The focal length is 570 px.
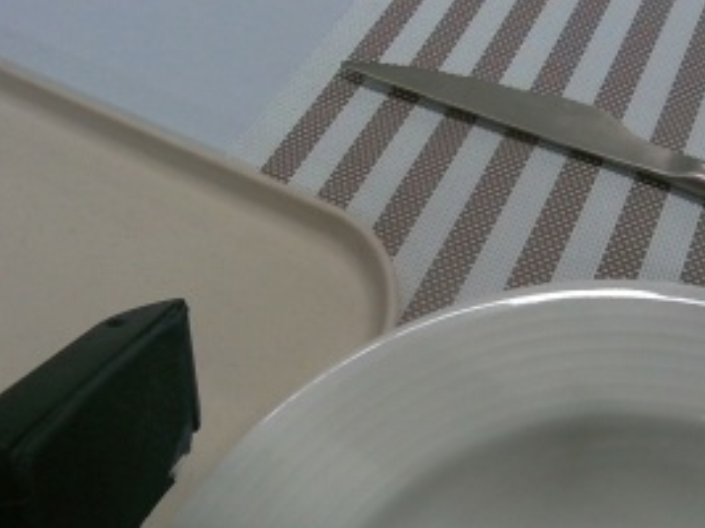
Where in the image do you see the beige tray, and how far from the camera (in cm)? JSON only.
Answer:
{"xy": [62, 244], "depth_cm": 19.1}

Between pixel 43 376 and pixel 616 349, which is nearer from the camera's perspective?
pixel 43 376

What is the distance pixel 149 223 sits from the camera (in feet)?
0.62

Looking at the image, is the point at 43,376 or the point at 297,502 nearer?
the point at 43,376

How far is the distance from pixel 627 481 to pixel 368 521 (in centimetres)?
5.9

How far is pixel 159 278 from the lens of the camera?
0.590 feet

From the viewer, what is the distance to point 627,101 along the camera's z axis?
0.630 feet

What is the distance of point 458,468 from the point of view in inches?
4.65

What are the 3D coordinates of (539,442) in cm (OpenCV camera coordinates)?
(4.1, 3.9, 12.0)

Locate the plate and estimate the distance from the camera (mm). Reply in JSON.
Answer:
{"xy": [553, 452], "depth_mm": 120}

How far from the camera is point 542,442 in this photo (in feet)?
0.39

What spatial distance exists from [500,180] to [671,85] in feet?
0.25

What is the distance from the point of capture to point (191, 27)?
23.8cm

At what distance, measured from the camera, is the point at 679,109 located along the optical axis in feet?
0.62

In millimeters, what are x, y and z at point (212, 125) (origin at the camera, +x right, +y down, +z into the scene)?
(-48, -49, 211)

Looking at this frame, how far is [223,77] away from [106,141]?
0.154 ft

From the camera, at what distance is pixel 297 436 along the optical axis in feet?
0.39

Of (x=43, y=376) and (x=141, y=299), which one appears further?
(x=141, y=299)

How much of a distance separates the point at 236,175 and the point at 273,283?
0.119ft
